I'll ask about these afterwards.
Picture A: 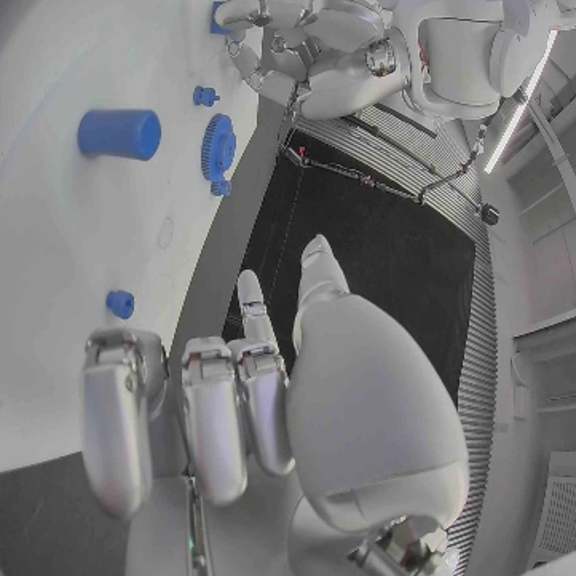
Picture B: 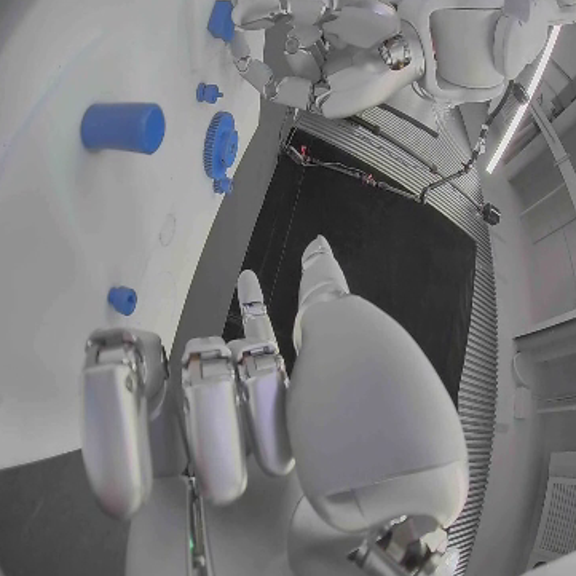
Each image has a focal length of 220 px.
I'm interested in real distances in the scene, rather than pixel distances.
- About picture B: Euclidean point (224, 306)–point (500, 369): 195.2 cm
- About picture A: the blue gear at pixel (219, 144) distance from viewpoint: 20.6 cm
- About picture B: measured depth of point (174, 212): 18.0 cm
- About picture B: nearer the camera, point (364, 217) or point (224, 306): point (224, 306)
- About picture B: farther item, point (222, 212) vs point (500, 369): point (500, 369)
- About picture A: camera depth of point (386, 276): 99.2 cm
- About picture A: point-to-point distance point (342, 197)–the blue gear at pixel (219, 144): 90.8 cm
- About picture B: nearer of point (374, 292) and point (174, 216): point (174, 216)
